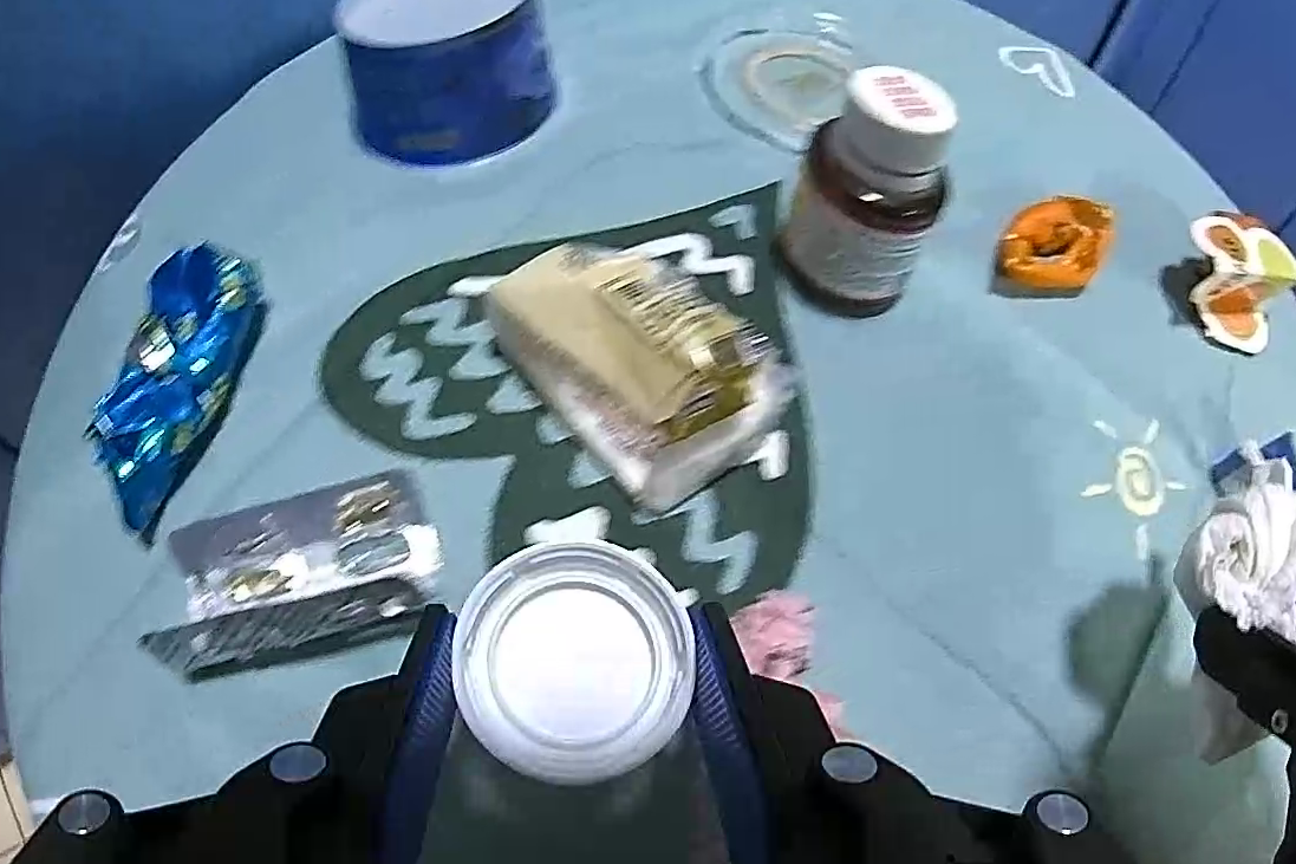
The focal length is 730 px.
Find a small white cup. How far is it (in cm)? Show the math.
Pixel: (573, 682)
Endpoints: (575, 541), (575, 785)
Span in the image = 785 - 541 = 244 px
Physical span ≈ 4.2 cm
Distance from the camera = focal length × physical span / span in the image = 730 × 4.2 / 244 = 12.6 cm
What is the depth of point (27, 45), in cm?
20.3
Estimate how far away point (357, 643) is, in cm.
17.6
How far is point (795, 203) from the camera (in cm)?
19.6
